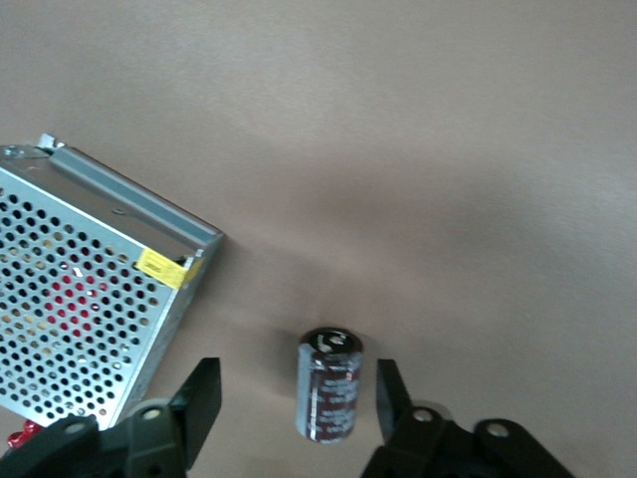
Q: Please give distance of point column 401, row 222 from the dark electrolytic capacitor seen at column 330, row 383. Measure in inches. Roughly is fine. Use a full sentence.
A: Going straight from point column 401, row 222 to the dark electrolytic capacitor seen at column 330, row 383 covers 3 inches.
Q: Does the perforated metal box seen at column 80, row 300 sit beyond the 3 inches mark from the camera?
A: yes
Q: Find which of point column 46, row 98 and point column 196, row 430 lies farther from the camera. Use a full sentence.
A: Between point column 46, row 98 and point column 196, row 430, the one lying at greater depth is point column 46, row 98.
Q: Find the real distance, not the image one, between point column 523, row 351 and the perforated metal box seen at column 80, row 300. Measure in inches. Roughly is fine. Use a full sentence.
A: From point column 523, row 351 to the perforated metal box seen at column 80, row 300 it is 8 inches.
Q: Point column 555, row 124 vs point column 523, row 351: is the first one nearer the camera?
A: yes
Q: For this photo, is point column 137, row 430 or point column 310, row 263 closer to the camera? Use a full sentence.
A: Looking at point column 137, row 430 and point column 310, row 263, what sits nearer the lens is point column 137, row 430.
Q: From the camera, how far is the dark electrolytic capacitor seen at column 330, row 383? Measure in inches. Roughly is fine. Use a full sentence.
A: The camera sees the dark electrolytic capacitor seen at column 330, row 383 at a depth of 7 inches.
